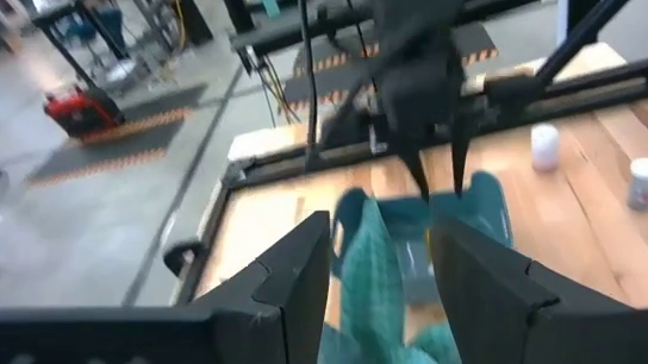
**how far is the hand from the small bottle seen at (646, 169) at the finger tips**
433 mm

